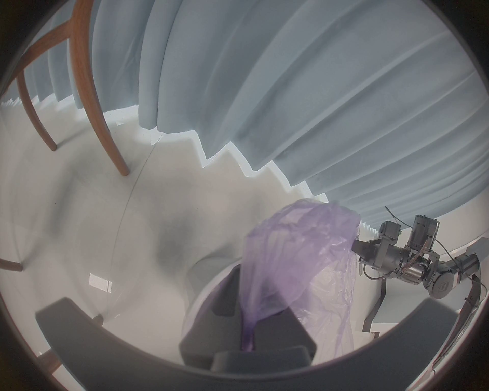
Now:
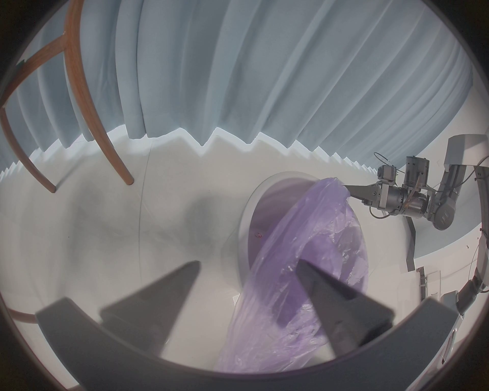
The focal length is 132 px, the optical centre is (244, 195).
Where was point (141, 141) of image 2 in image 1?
[150, 132]
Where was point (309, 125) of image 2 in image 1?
[322, 171]
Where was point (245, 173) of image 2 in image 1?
[239, 201]
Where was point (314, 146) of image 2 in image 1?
[319, 192]
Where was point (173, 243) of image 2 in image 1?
[146, 248]
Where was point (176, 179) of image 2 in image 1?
[170, 185]
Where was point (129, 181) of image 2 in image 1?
[123, 172]
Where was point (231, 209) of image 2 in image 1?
[211, 233]
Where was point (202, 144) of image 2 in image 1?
[208, 157]
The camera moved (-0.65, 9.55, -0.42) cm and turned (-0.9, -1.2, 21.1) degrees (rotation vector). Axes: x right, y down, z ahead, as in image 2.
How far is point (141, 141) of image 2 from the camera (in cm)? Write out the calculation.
Same point in image 1: (150, 132)
Lens distortion: too large to triangulate
Depth ≈ 39.7 cm
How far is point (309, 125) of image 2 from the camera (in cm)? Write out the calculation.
Same point in image 1: (322, 171)
Lens distortion: too large to triangulate
Depth ≈ 58.2 cm
